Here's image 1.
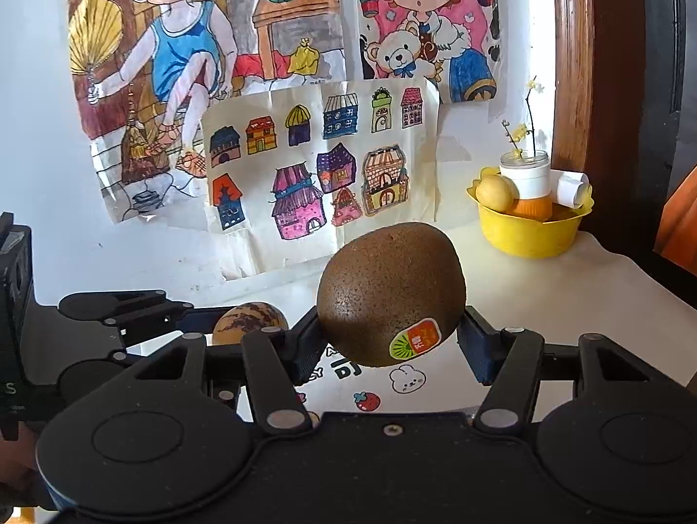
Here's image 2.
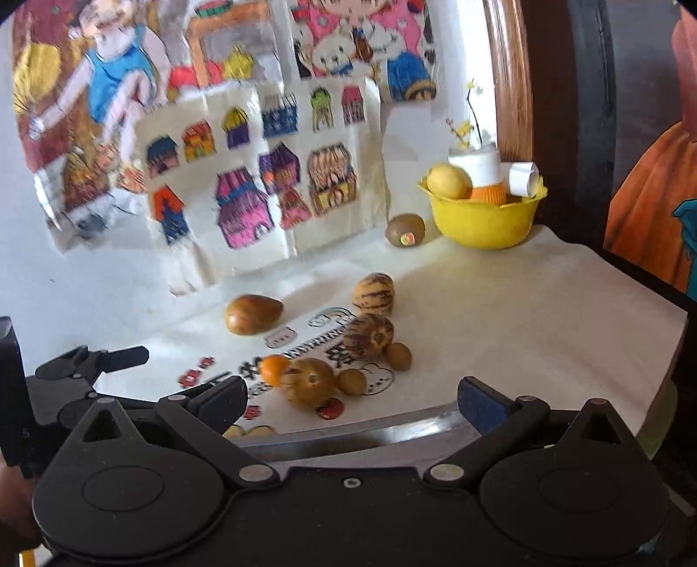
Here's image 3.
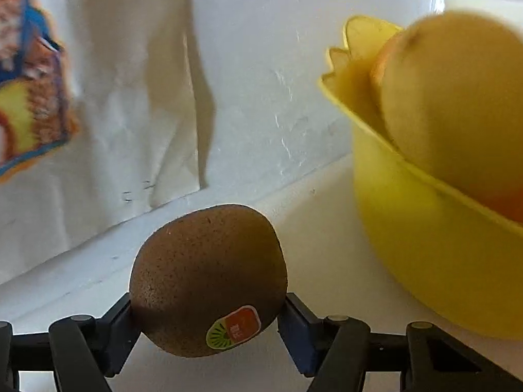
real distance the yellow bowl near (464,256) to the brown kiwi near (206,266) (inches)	3
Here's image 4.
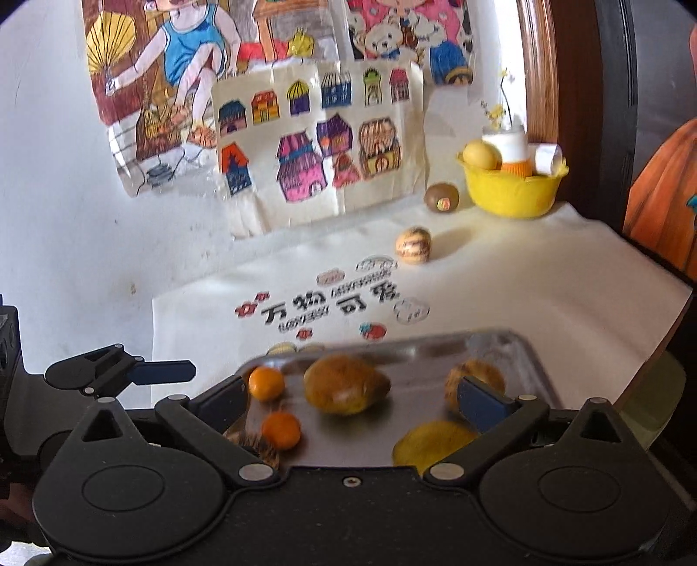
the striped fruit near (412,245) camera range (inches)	17
